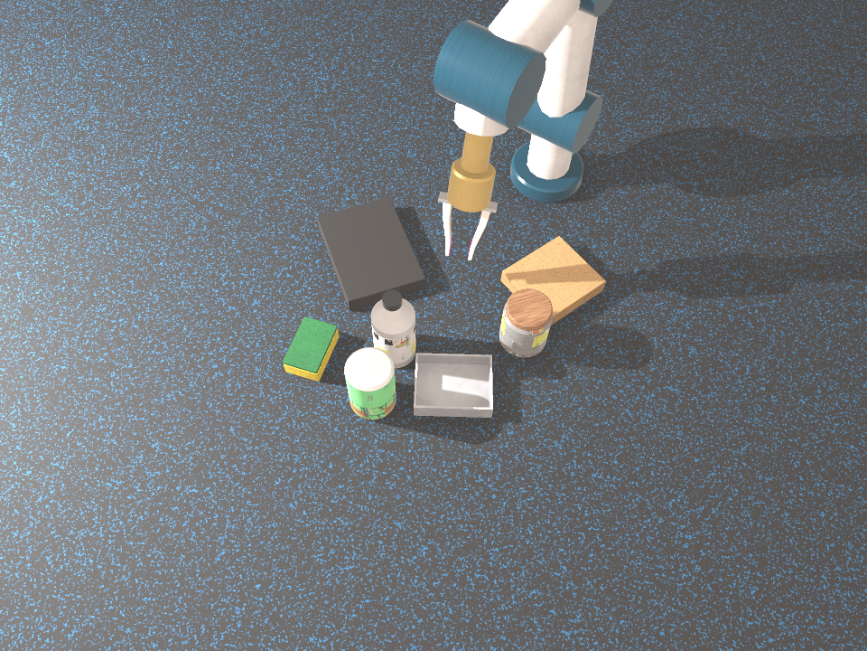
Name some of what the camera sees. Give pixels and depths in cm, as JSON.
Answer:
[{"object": "sponge", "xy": [311, 349], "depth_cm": 120.2}, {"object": "tray", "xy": [453, 385], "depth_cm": 120.7}]

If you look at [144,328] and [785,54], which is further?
[785,54]

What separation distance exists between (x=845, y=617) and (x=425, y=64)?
4.184ft

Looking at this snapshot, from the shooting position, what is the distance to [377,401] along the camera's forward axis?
112.1 centimetres

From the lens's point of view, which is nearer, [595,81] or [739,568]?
[739,568]

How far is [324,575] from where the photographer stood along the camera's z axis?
105.2 cm

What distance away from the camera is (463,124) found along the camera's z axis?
1.03 meters

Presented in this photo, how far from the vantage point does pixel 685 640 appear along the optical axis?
1015 millimetres

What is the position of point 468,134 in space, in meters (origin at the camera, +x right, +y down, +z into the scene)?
(0.050, -0.273, 1.059)

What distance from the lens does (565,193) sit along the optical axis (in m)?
1.40

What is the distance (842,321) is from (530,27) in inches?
30.00

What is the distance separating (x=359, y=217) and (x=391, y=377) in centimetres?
37.8

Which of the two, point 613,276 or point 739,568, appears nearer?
point 739,568

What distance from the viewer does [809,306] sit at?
1300mm

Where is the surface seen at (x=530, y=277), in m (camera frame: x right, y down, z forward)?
(0.168, -0.084, 1.286)

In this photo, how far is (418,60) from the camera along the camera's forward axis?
161.7 cm

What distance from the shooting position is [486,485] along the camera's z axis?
112.3 centimetres

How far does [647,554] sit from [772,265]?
60.0 centimetres
